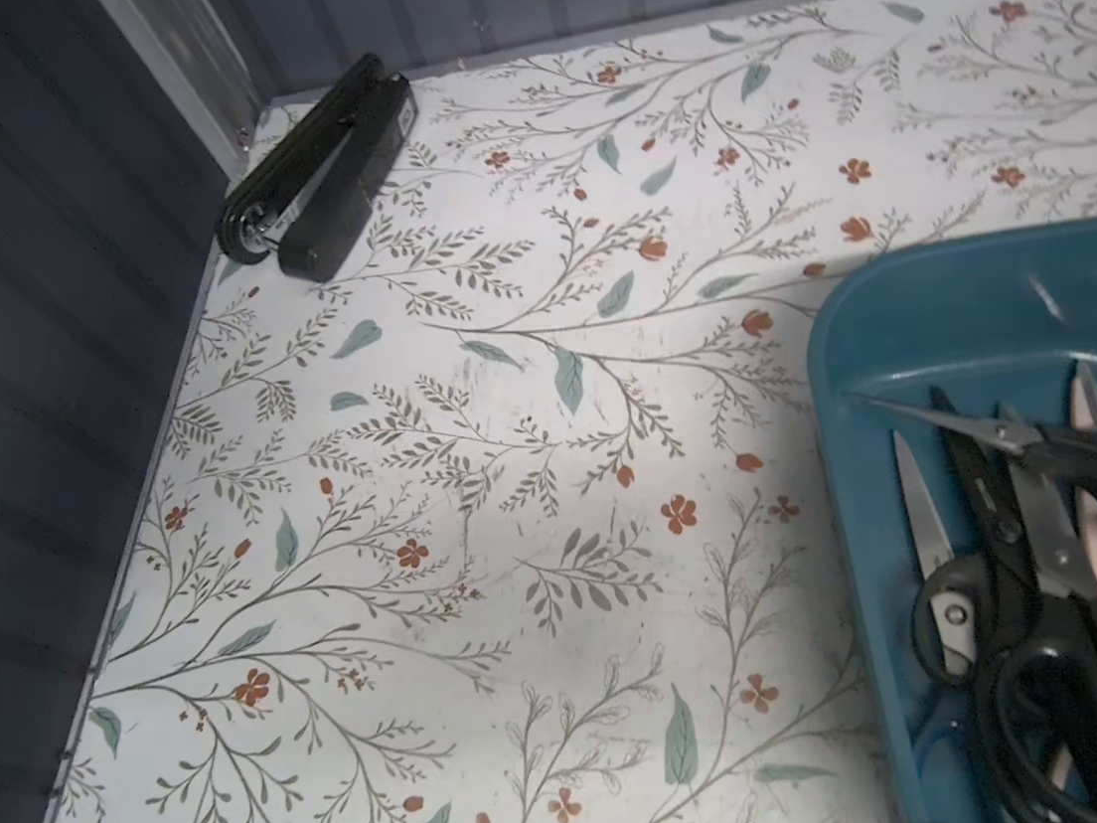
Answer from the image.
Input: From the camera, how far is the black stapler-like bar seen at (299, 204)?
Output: approximately 16.4 inches
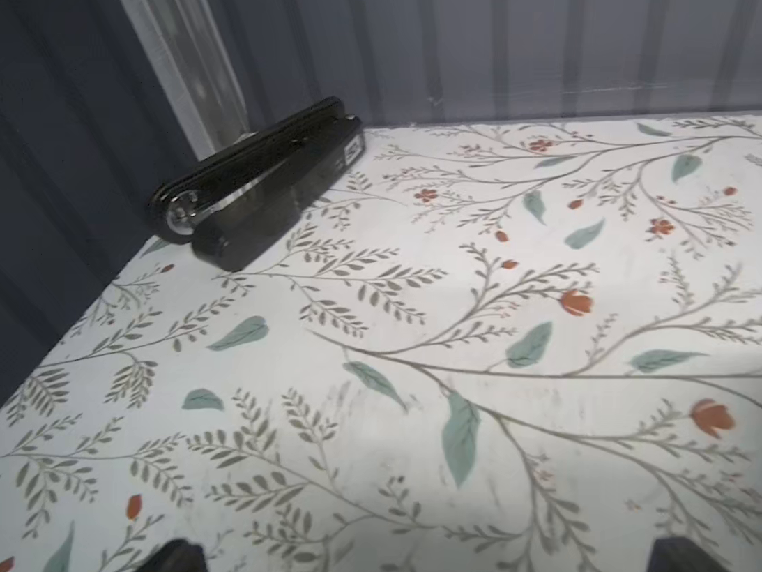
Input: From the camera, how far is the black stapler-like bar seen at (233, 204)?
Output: approximately 11.3 inches
